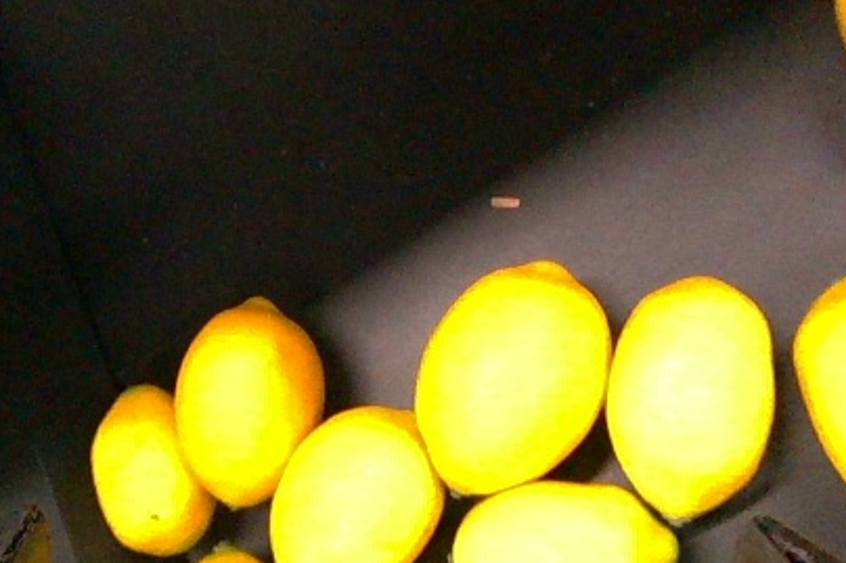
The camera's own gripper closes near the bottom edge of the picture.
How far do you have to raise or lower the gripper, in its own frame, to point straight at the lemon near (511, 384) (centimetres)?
down by 7.5 centimetres
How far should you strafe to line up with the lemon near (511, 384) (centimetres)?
right by 5.3 centimetres
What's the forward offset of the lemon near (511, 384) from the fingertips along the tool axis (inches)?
6.1 inches
